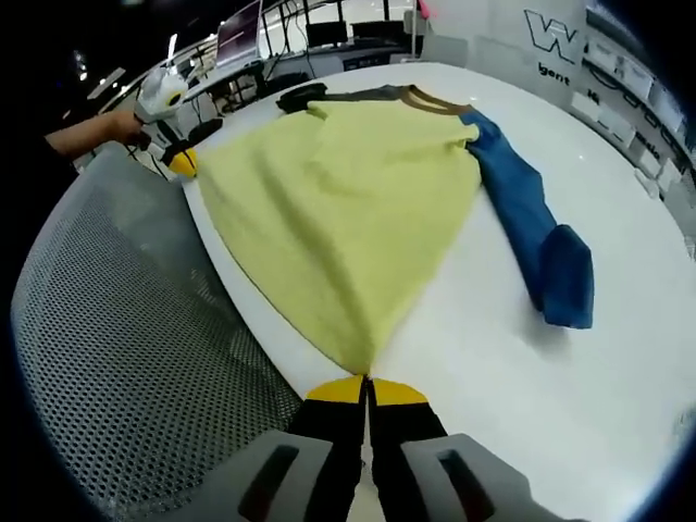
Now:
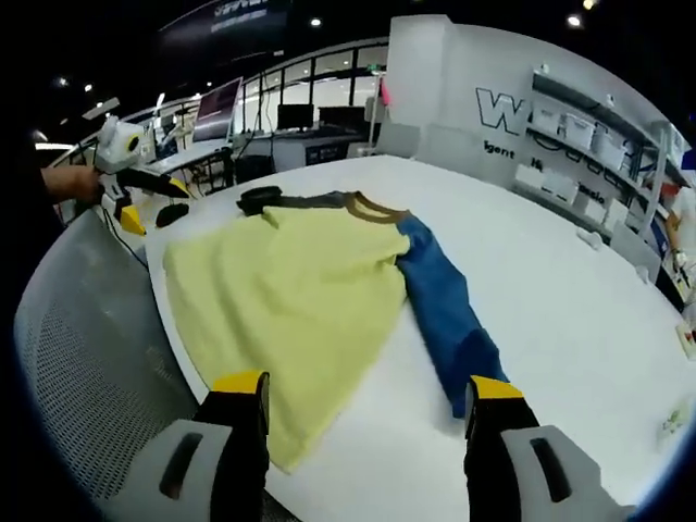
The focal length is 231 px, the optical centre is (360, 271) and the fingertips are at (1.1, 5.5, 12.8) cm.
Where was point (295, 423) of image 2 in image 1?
[359, 314]
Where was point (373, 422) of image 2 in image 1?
[454, 318]
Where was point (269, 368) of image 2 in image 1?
[326, 247]
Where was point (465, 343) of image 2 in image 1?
[549, 241]
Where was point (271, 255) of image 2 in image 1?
[321, 142]
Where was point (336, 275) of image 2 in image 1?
[399, 157]
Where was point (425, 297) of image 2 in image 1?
[502, 187]
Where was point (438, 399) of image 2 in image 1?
[524, 300]
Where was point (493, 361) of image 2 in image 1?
[586, 262]
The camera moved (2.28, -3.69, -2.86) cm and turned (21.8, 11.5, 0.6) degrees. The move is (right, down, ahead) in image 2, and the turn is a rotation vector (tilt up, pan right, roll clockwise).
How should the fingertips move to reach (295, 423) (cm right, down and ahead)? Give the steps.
Same point in image 1: (359, 314)
Lens distortion: too large to triangulate
Depth ≈ 13.8 cm
Right of the camera ≈ -4.8 cm
Down from the camera ≈ 11.2 cm
From the fingertips = (right, down, depth) - fingertips = (-4.8, 11.2, 13.8) - (1.1, 5.5, 12.8) = (-5.9, 5.7, 1.0) cm
Between the fingers? no
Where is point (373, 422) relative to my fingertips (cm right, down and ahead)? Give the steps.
Same point in image 1: (454, 318)
Lens distortion: too large to triangulate
Depth ≈ 14.9 cm
Right of the camera ≈ 1.0 cm
Down from the camera ≈ 11.6 cm
From the fingertips = (right, down, depth) - fingertips = (1.0, 11.6, 14.9) - (1.1, 5.5, 12.8) = (-0.1, 6.1, 2.1) cm
Between the fingers? no
